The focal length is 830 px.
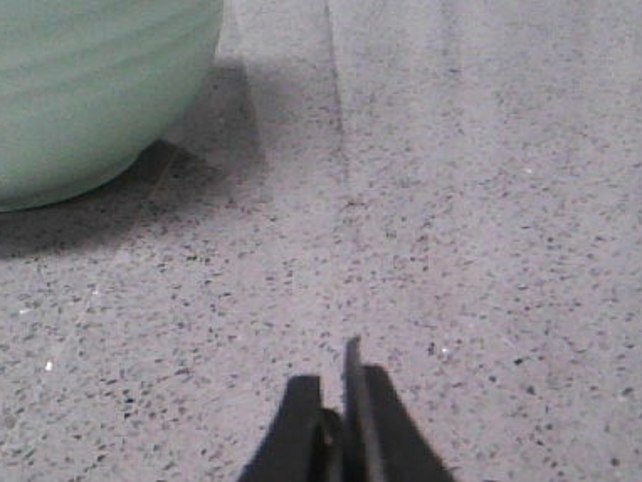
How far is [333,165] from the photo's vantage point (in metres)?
0.337

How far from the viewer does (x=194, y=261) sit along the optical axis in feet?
0.939

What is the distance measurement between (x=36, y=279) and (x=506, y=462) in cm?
17.3

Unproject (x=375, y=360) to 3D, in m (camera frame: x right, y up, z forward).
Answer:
(0.015, -0.033, 0.232)

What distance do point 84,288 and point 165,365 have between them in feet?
0.182

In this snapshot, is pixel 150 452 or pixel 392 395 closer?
pixel 392 395

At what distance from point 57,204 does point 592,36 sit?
281 millimetres

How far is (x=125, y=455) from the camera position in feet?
0.696

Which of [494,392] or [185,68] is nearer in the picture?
[494,392]

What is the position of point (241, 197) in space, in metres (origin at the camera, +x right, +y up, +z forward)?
(-0.031, 0.017, 0.323)

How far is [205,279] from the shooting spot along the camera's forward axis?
27.6cm

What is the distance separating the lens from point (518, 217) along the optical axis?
11.28 inches

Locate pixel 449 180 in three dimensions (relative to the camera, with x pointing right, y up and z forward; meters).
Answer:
(0.049, 0.023, 0.314)

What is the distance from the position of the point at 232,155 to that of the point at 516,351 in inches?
6.70

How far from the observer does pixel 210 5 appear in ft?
1.020

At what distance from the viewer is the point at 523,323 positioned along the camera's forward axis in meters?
0.238

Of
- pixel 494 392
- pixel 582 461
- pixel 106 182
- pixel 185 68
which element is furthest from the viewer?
pixel 106 182

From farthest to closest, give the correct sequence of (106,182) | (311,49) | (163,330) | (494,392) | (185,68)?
(311,49) → (106,182) → (185,68) → (163,330) → (494,392)

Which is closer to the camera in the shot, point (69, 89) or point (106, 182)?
point (69, 89)

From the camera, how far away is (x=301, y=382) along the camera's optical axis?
4.31 inches

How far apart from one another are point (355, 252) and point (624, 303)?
87 mm

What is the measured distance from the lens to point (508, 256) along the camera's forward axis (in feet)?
0.878

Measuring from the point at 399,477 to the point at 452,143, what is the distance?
0.269m
